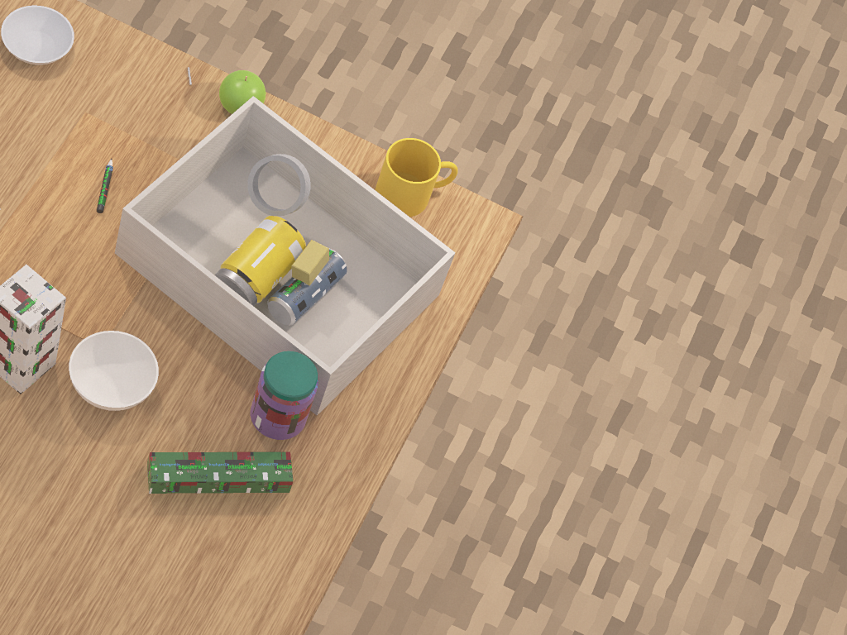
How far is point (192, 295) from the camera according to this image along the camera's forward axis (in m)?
3.741

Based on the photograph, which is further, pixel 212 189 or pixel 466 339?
pixel 466 339

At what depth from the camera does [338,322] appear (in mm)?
3821

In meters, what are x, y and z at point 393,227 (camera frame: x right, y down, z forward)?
(-0.046, -0.136, 3.837)

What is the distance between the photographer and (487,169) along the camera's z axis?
5156 millimetres

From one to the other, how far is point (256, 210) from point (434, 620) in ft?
3.378

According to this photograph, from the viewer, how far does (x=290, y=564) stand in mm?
3593

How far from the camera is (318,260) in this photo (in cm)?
376.9

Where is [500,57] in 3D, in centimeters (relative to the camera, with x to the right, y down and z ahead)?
(16.3, -54.8, 532.0)

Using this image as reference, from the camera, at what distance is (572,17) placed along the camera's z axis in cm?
541.9

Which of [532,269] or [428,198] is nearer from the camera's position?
[428,198]

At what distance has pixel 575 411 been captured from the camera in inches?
192.40

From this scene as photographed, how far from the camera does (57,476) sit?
11.783ft

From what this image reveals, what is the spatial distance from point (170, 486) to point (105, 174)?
0.550 m

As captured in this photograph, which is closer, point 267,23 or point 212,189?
point 212,189

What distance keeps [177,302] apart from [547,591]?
1.191 meters

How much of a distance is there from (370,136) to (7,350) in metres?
1.677
